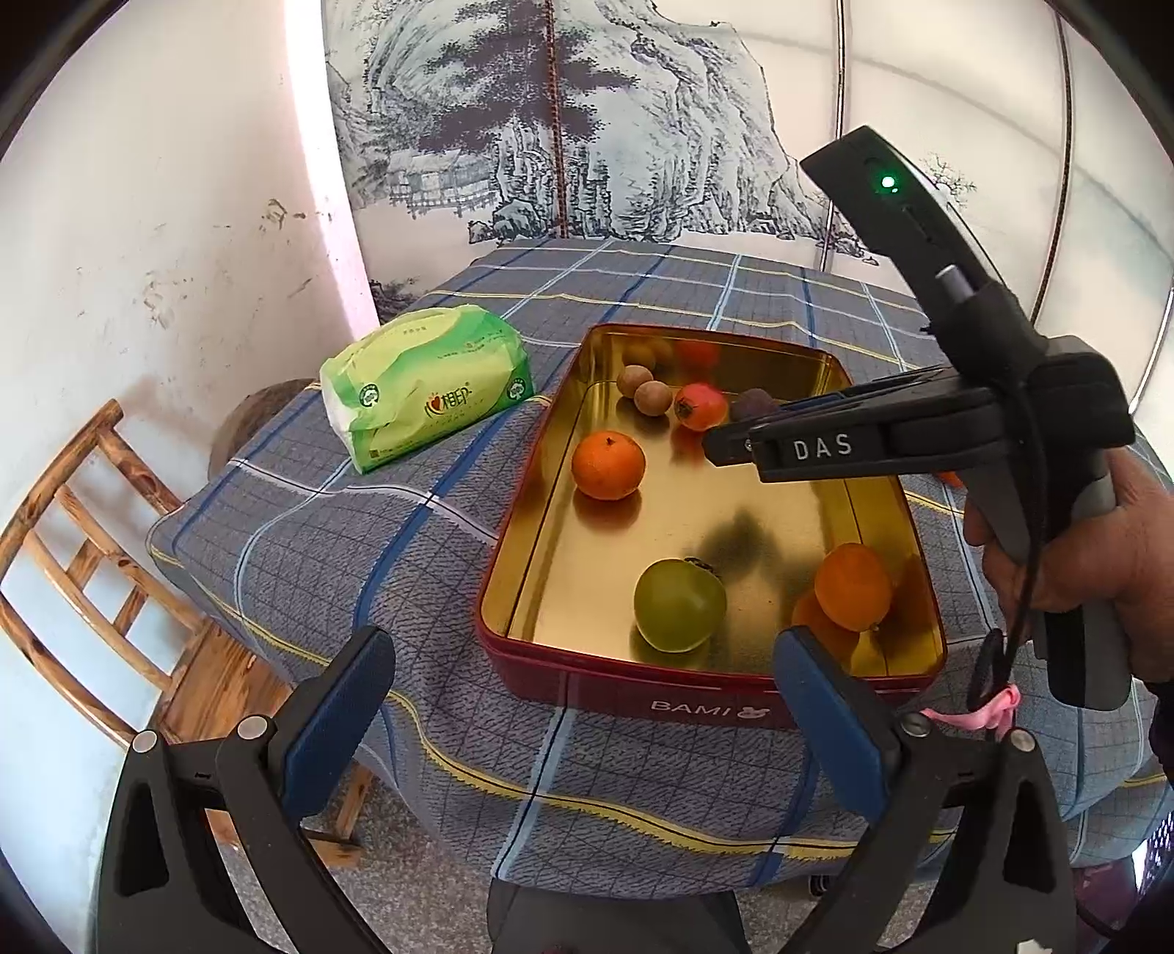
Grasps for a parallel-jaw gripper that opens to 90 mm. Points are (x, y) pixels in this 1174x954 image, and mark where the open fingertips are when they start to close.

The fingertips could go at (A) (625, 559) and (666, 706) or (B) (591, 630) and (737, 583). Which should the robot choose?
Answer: B

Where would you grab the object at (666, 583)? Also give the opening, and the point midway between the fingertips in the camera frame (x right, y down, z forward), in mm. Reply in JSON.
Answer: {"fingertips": [[609, 603], [740, 638]], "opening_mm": 59, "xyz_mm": [39, 52, 185]}

